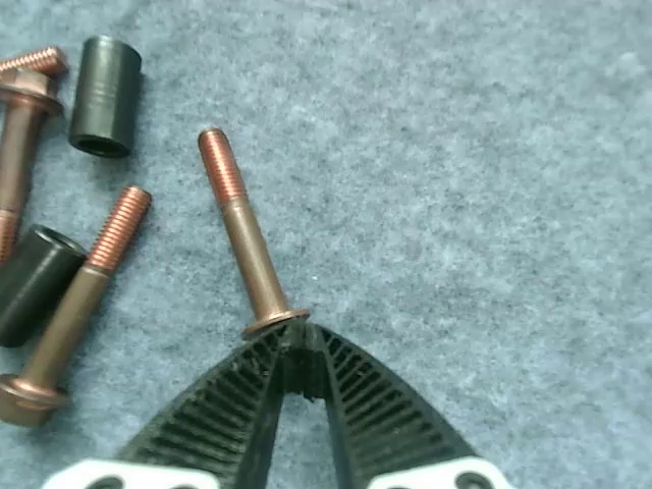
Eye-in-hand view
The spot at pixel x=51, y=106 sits 0.153 m from the camera.
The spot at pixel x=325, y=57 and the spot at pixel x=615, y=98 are 0.095 m apart.
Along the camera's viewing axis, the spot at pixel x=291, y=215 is 0.147 m out.
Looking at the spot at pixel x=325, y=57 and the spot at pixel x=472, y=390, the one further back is the spot at pixel x=325, y=57.
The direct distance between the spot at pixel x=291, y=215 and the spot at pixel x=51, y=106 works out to 0.088 m.
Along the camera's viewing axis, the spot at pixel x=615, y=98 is 0.149 m out.
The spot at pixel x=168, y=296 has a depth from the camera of 0.144 m.
